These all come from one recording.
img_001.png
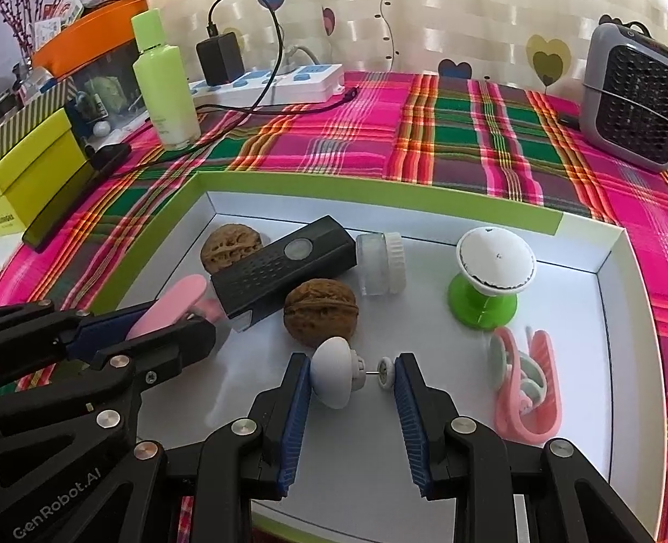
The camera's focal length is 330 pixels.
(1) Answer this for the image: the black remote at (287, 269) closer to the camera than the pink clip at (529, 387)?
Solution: no
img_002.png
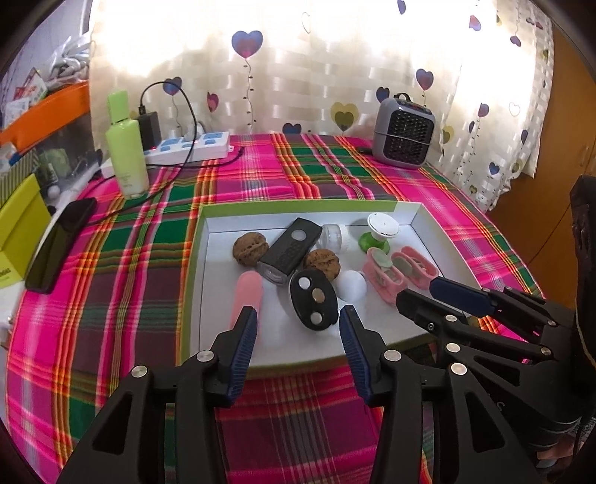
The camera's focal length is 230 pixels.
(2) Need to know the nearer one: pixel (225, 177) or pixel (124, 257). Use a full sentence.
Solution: Looking at pixel (225, 177) and pixel (124, 257), the camera sits closer to pixel (124, 257).
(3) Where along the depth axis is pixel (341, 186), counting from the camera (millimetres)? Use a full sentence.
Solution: From where the picture was taken, pixel (341, 186) is about 301mm away.
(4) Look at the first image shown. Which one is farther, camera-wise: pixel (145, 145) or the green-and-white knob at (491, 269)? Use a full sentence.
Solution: Given pixel (145, 145) and the green-and-white knob at (491, 269), the farther one from the lens is pixel (145, 145).
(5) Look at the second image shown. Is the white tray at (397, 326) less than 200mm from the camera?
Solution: yes
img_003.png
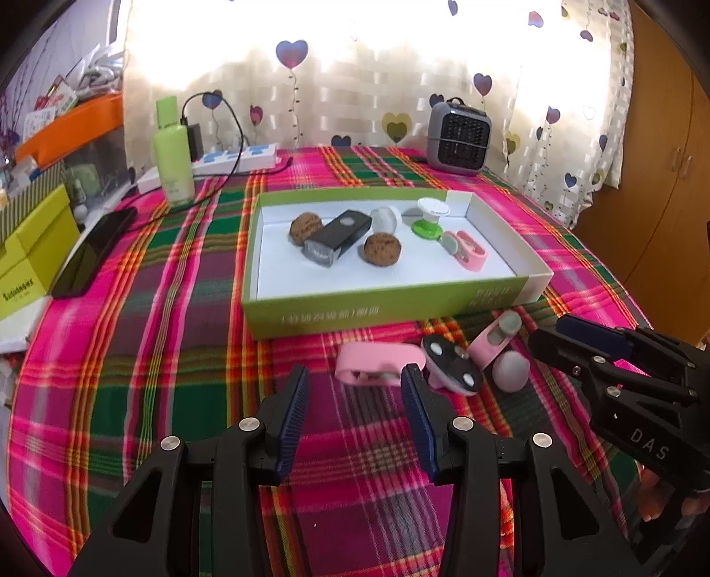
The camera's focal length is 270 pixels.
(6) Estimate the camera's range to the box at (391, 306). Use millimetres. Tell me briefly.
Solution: Measured from the camera, the box at (391, 306) is 168mm away.
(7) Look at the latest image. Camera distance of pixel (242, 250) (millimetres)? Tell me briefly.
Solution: Pixel (242, 250) appears at a camera distance of 230mm.
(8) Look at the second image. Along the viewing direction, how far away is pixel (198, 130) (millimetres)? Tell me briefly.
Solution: The distance between the lens and pixel (198, 130) is 398mm.
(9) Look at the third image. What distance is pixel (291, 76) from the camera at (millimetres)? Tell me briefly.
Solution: In camera coordinates, pixel (291, 76) has a depth of 381mm.
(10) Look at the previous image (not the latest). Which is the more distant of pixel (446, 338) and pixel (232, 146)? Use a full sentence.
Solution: Of the two, pixel (446, 338) and pixel (232, 146), the farther is pixel (232, 146).
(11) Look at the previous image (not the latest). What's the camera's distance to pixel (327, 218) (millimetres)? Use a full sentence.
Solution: Seen from the camera, pixel (327, 218) lies at a depth of 231mm.
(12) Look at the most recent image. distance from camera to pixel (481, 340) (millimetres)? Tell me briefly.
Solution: Pixel (481, 340) appears at a camera distance of 155mm.
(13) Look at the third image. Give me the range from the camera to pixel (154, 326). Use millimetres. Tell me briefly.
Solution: Pixel (154, 326) sits 166mm from the camera.
